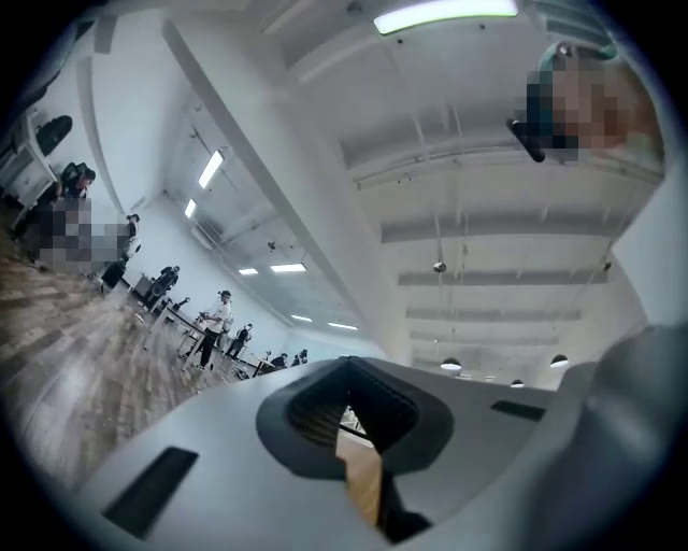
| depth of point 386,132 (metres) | 1.64 |
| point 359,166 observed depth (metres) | 1.97 |
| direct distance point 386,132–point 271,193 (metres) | 1.64 |
